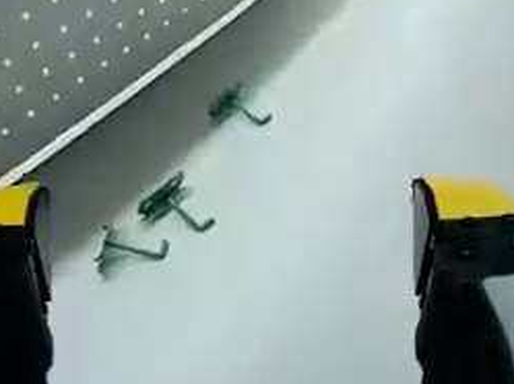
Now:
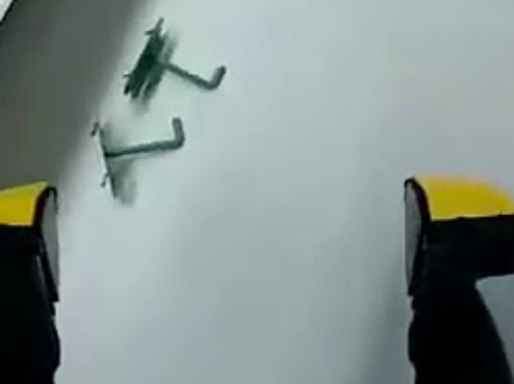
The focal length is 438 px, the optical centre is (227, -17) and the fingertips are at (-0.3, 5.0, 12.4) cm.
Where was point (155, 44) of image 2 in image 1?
[173, 189]
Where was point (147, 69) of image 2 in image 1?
[160, 203]
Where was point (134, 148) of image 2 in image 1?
[129, 247]
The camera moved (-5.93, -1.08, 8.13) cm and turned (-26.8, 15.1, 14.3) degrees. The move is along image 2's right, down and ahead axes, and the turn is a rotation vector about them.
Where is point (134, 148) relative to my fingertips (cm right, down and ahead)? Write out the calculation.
In image 1: (129, 247)
Lens distortion: too large to triangulate
Estimated depth ≈ 20.0 cm
Right of the camera ≈ -4.5 cm
Down from the camera ≈ 8.1 cm
Offset = (right, down, depth) − fingertips = (-4.5, 8.1, 20.0) − (-0.3, 5.0, 12.4) = (-4.2, 3.1, 7.6) cm
Between the fingers? no
